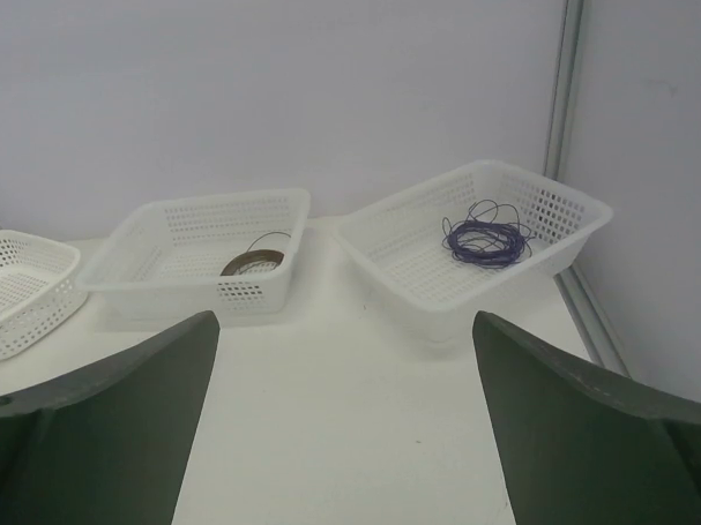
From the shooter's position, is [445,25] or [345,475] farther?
[445,25]

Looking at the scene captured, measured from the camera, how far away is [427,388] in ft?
1.845

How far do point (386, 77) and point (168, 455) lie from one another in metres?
0.768

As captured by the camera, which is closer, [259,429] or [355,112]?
[259,429]

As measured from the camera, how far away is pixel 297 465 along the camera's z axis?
1.636 feet

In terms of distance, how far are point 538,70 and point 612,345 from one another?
46.5 cm

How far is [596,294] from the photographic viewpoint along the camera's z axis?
669 millimetres

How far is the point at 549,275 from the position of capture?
64.5cm

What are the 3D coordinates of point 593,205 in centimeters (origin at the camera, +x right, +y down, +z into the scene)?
(36.2, -8.5, 66.8)

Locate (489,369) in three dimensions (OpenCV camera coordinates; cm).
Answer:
(4.1, 3.2, 13.2)

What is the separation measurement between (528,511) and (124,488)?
0.090 metres

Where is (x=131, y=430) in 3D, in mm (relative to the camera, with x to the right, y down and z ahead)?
(-45, 35, 90)

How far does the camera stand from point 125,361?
0.314 feet

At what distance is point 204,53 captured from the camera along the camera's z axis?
30.00 inches

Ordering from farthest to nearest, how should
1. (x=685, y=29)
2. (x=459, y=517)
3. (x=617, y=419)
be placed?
(x=685, y=29) → (x=459, y=517) → (x=617, y=419)

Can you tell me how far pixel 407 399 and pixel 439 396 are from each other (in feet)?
0.132

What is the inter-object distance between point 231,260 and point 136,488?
77.2cm

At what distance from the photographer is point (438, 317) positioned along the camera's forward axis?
1.789 ft

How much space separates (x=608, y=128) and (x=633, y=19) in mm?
141

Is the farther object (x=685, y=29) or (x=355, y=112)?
(x=355, y=112)

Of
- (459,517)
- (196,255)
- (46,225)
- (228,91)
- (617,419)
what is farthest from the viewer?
(46,225)

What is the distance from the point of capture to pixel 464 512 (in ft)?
1.427

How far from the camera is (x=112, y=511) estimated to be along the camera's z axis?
0.272 ft
